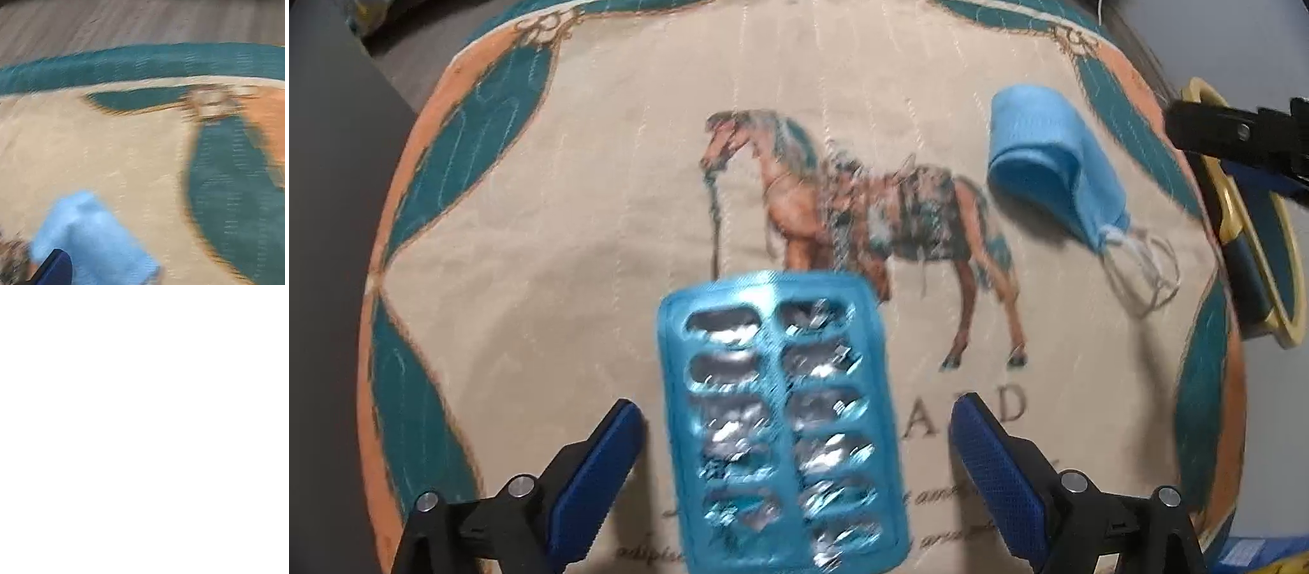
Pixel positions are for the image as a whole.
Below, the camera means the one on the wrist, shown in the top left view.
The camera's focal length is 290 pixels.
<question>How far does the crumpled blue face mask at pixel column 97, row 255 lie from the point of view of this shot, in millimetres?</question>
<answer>155 mm, roughly.</answer>
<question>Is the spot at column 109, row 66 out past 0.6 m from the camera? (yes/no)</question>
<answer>No.</answer>
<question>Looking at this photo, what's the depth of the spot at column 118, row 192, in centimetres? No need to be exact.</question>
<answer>It's about 19 cm away.</answer>
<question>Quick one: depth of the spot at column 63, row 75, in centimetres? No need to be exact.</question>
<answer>The depth is 25 cm.</answer>
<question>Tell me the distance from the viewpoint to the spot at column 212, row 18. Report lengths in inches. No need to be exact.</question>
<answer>About 24 in.</answer>
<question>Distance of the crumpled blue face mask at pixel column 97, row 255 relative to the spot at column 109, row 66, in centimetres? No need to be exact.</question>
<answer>It's about 15 cm.</answer>
